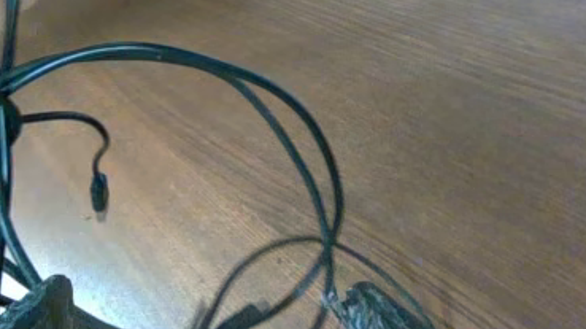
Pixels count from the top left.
* **closest between the spot at pixel (381, 236) and the spot at pixel (69, 251):** spot at pixel (381, 236)
* **the spot at pixel (273, 43) distance from viewpoint (cm):** 49.8
* **distance camera to the spot at pixel (313, 305) (cm):** 33.6
* **Distance (the spot at pixel (313, 305), the spot at pixel (259, 231)) (cm):** 7.0
* **far object the spot at pixel (111, 118) vs the spot at pixel (259, 231):** spot at pixel (111, 118)
* **Euclidean distance the spot at pixel (69, 251) to the spot at pixel (383, 282) (cm):** 26.9
